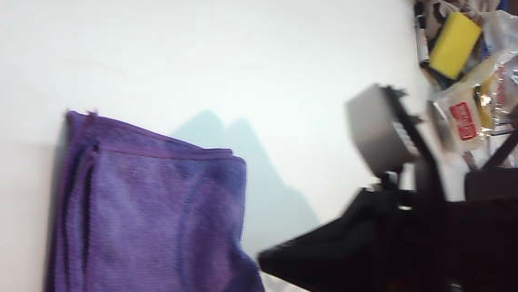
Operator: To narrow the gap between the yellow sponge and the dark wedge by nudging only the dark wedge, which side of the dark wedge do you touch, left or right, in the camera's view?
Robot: left
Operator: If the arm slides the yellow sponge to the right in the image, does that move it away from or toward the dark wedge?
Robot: away from
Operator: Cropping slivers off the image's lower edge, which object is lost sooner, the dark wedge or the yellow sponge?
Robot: the dark wedge
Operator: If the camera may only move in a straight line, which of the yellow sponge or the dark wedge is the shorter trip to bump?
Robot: the dark wedge
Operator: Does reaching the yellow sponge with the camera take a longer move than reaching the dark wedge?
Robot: yes
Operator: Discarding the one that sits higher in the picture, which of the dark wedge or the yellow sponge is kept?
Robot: the dark wedge
